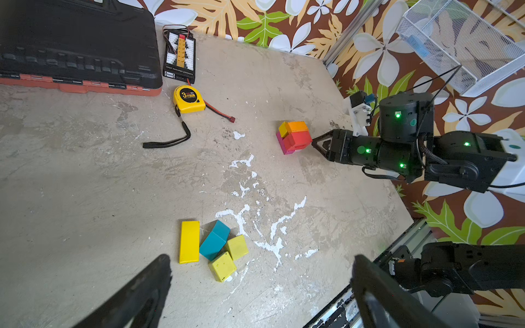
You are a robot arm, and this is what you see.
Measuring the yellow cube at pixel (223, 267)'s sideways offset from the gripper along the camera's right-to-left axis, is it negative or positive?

positive

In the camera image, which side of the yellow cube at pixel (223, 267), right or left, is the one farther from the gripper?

left

